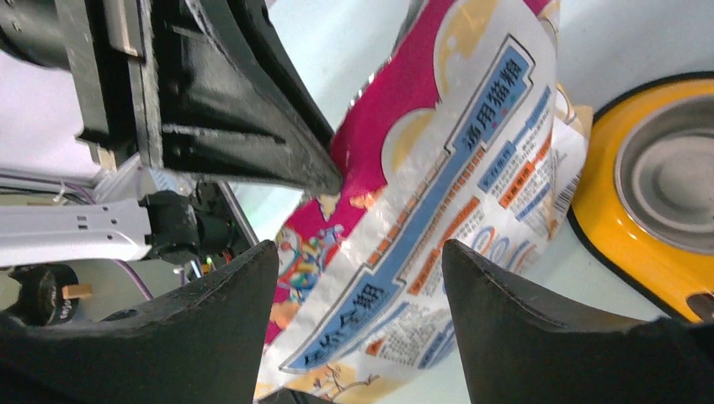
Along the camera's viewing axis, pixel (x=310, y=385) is 258 mm out.
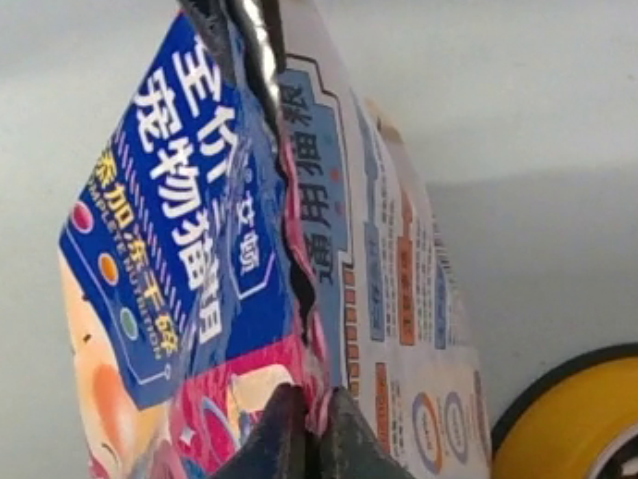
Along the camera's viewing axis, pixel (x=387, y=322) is 208 mm out.
